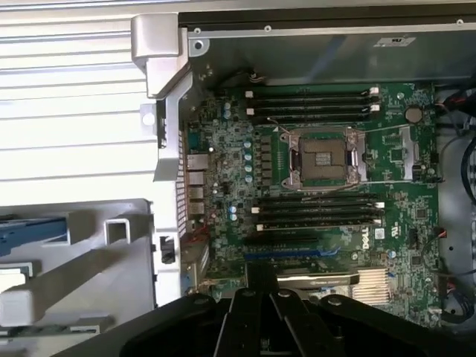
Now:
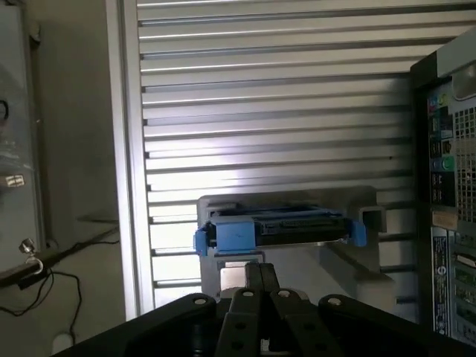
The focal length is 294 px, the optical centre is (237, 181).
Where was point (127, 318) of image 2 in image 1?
out of view
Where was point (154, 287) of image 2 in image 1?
out of view
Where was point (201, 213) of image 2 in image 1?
out of view
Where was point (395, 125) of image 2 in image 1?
hidden
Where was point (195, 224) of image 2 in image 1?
out of view
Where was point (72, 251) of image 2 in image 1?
out of view
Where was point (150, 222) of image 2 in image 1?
out of view
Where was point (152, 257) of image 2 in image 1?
out of view
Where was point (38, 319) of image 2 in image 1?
out of view
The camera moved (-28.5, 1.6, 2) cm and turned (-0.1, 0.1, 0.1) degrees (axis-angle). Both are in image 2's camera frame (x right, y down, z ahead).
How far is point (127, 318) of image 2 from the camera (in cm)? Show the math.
In image 1: out of view, so can't triangulate
Estimated depth ≈ 35.4 cm
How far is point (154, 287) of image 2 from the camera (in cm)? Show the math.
In image 1: out of view, so can't triangulate
Estimated depth ≈ 35.8 cm
